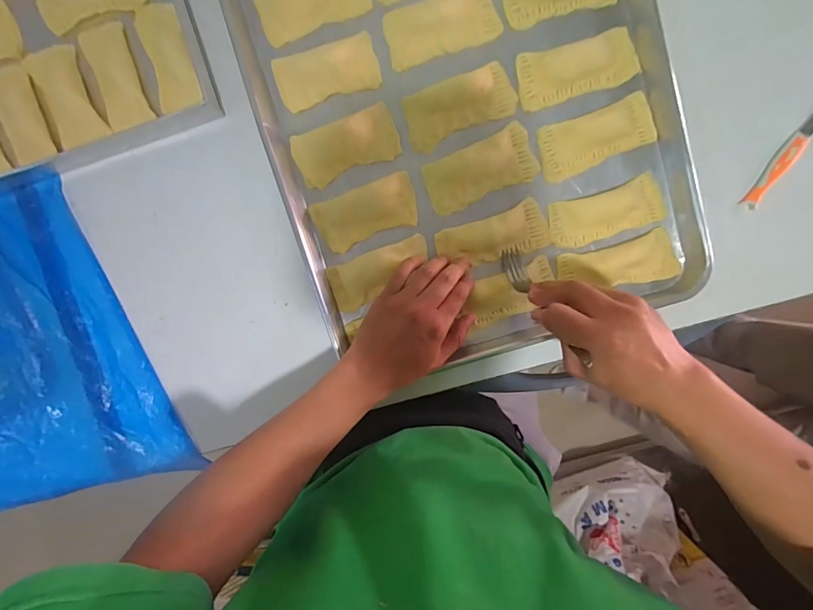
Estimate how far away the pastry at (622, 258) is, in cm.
42.2
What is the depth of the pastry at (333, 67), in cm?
41.0
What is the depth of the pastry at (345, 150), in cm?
41.3
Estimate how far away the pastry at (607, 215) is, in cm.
42.4
